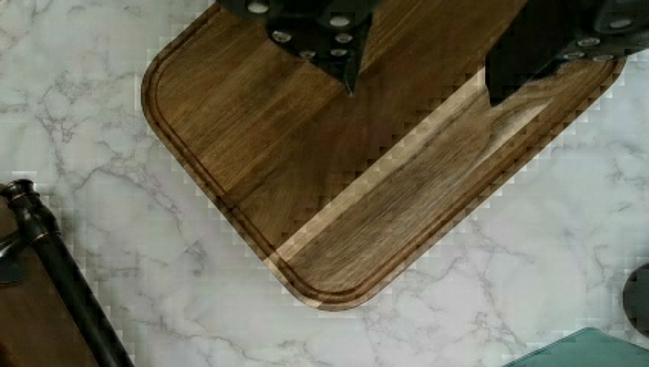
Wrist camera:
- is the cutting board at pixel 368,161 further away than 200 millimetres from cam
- Yes
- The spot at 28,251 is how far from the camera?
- Estimated at 402 millimetres.
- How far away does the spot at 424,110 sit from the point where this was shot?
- Approximately 440 millimetres.
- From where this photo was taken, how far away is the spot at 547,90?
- The depth is 435 millimetres.
